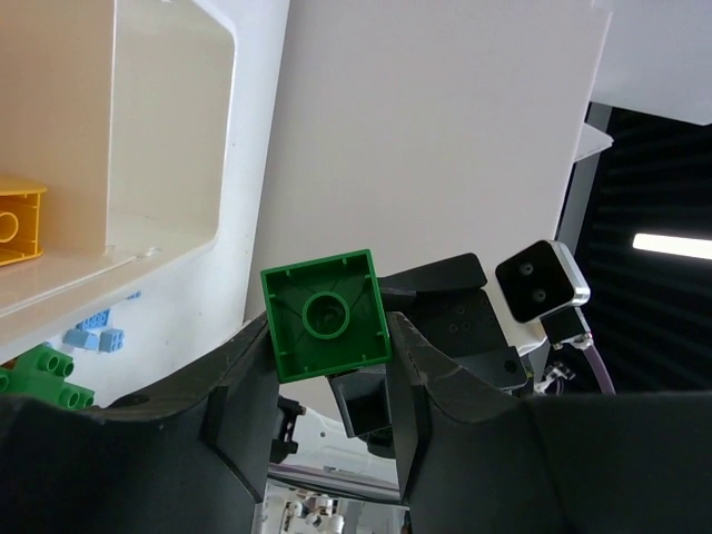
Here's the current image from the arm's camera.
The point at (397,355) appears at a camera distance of 107 millimetres.
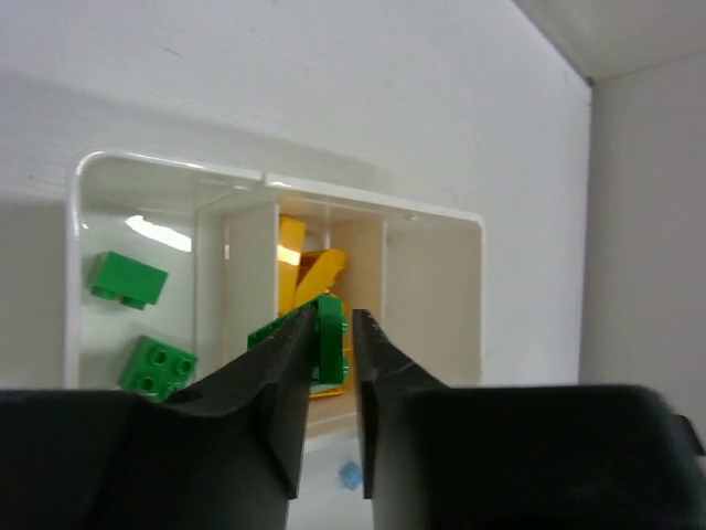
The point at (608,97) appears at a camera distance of 771 millimetres.
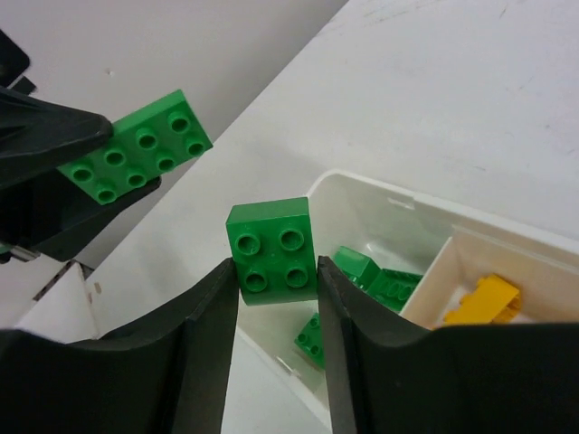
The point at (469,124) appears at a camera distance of 350 millimetres.
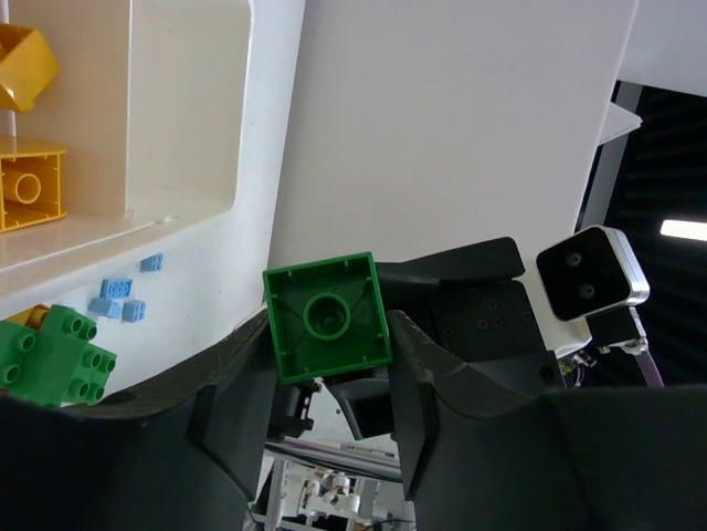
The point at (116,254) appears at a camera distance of 182 millimetres.
